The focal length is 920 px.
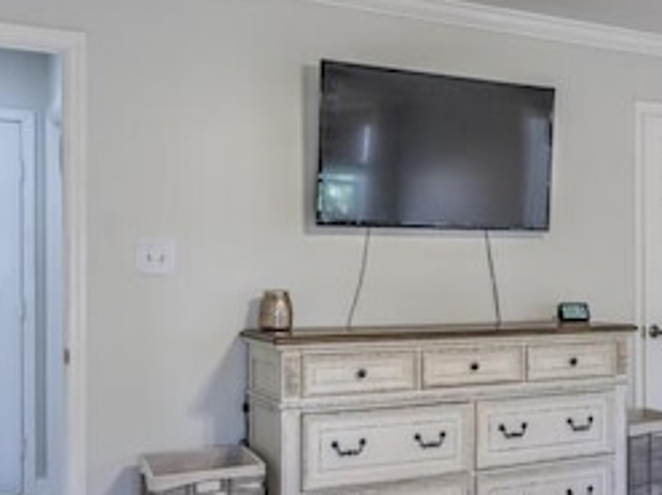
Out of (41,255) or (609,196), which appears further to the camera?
(41,255)

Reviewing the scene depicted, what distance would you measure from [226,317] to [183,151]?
2.15 feet

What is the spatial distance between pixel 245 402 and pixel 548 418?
47.0 inches

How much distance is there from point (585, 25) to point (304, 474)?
2.45 m

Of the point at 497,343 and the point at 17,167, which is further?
the point at 17,167

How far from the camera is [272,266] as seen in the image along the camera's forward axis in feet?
12.3

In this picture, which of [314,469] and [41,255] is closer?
[314,469]

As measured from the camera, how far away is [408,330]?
3.62 metres

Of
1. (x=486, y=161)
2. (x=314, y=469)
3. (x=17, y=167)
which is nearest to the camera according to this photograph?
(x=314, y=469)

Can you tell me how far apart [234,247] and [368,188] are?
22.4 inches

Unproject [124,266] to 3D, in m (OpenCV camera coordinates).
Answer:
(-0.73, 0.07, 3.55)

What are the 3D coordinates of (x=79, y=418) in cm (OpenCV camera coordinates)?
(-87, 61, 349)

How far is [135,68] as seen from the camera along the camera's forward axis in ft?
11.7

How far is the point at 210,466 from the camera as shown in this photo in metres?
3.53

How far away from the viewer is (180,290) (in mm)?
3621

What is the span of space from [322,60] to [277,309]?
1.01 m

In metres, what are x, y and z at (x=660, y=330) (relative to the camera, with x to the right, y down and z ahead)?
(1.64, 0.42, 4.40)

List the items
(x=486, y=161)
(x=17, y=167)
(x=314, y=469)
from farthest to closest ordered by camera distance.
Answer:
1. (x=17, y=167)
2. (x=486, y=161)
3. (x=314, y=469)

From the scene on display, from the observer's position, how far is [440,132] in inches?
150

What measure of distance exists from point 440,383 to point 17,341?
8.49ft

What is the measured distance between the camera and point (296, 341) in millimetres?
3291

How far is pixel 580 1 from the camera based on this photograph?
12.7 feet

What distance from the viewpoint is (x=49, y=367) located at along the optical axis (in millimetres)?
5094
